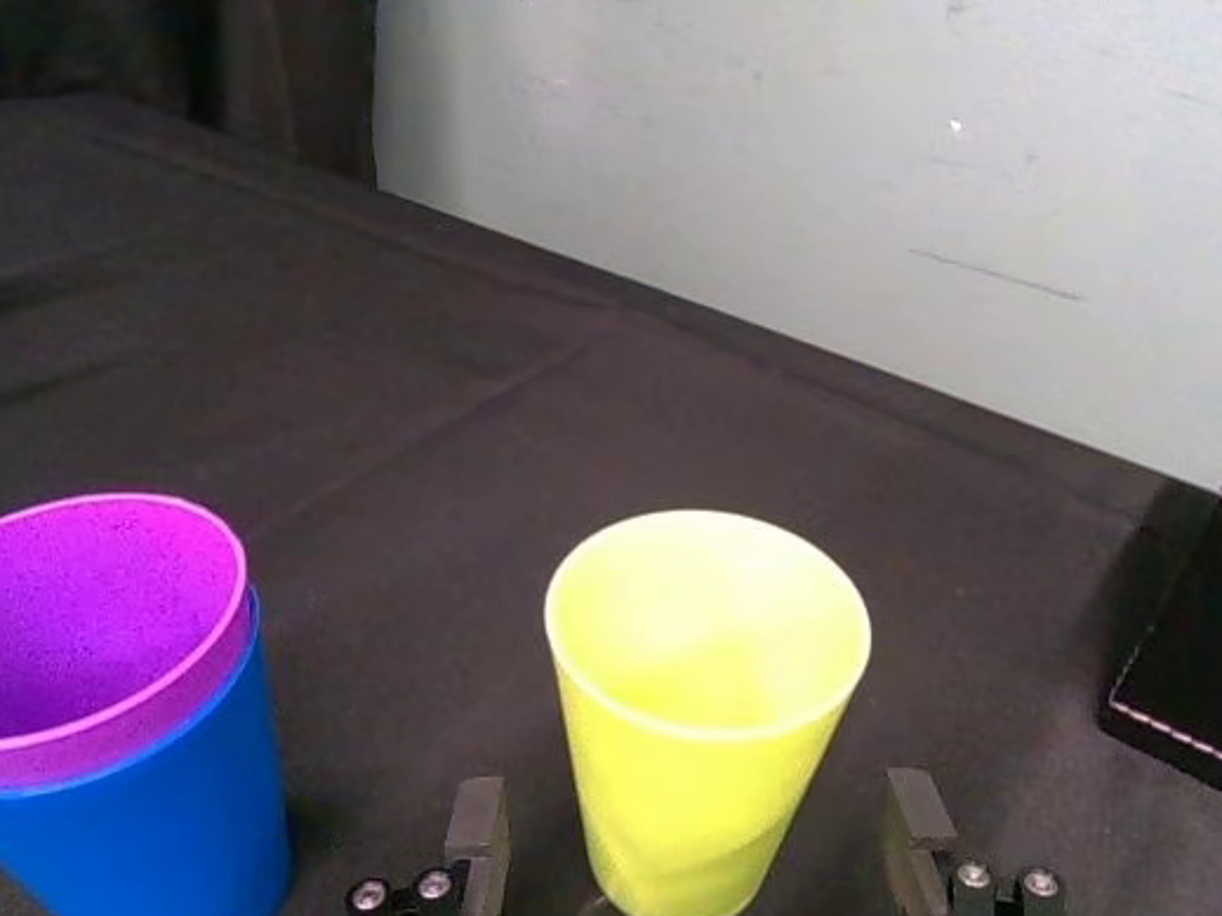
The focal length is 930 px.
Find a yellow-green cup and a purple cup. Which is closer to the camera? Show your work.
Yellow-green cup: at (707, 634), depth ≈ 21.9 cm
Purple cup: at (69, 629), depth ≈ 19.3 cm
Depths: 19.3 < 21.9
Closer: purple cup
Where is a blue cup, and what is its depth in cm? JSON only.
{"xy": [158, 853], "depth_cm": 16.8}
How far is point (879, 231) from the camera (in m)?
0.668
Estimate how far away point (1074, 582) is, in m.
0.317
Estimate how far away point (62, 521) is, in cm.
18.4
